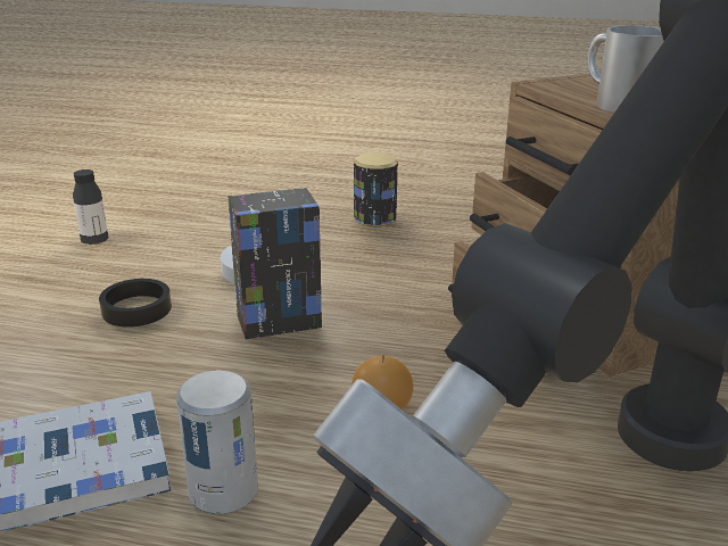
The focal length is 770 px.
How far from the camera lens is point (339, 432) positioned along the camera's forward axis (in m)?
0.50

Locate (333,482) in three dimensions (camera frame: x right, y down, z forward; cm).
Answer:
(-3.0, 20.6, 76.1)

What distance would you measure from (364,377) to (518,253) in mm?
339

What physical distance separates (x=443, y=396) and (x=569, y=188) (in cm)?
17.4

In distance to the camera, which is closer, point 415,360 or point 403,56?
point 415,360

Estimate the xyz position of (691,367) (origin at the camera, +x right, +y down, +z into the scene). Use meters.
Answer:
(0.316, 0.092, 0.748)

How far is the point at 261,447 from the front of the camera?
808 millimetres

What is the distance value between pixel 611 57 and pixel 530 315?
1.528 feet

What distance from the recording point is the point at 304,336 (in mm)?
1004

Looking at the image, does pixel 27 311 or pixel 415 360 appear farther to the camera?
pixel 27 311

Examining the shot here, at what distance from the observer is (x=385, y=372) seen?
0.82 metres

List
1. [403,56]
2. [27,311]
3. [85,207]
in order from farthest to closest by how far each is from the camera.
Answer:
[403,56]
[85,207]
[27,311]

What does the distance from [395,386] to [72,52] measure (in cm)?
221.1

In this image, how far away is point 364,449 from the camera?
502 mm

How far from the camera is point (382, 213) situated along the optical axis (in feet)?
4.28

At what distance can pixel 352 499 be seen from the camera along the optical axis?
0.50 metres

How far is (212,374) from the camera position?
0.71m
